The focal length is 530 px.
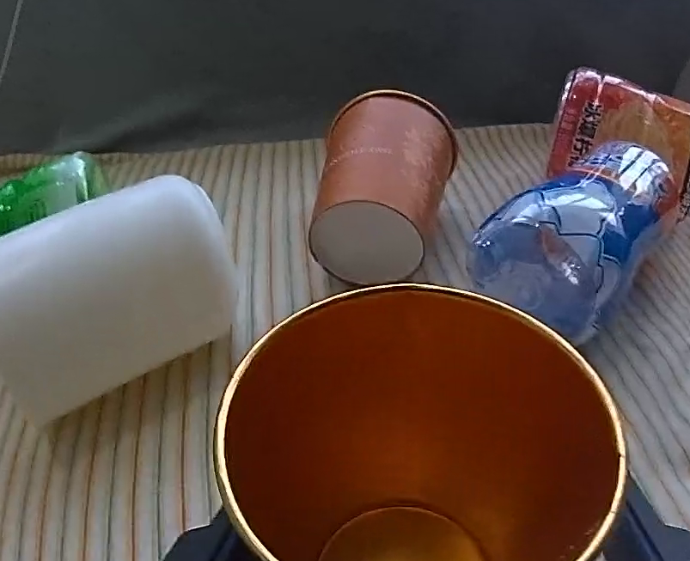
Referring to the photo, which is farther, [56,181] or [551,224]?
[56,181]

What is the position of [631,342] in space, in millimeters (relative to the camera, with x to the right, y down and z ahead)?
(129, 26, 215)

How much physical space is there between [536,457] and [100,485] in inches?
5.81

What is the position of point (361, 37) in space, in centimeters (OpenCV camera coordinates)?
(0.7, -19.8, 40.0)

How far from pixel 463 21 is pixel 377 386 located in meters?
0.377

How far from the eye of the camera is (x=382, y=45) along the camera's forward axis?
406mm

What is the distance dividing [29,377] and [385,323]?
0.408 ft

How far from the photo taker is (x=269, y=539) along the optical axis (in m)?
0.091

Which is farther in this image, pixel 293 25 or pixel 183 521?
pixel 293 25

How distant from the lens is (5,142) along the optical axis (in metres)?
0.391

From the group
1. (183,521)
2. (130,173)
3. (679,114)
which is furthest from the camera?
(130,173)

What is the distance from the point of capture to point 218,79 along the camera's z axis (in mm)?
402

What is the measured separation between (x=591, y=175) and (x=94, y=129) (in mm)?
382

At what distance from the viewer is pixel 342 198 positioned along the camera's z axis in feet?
0.724

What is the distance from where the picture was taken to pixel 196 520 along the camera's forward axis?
0.156 metres

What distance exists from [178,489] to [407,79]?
368 mm

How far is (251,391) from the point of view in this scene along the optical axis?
0.098m

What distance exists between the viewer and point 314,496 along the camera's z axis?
0.129 metres

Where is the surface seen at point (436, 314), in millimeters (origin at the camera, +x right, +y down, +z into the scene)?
(20, 7, 115)

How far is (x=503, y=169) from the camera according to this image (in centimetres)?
35.0

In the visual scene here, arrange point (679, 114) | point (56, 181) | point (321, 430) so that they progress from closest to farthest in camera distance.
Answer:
point (321, 430), point (56, 181), point (679, 114)

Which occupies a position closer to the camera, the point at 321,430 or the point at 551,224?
the point at 321,430

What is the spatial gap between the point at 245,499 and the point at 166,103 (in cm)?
39.0
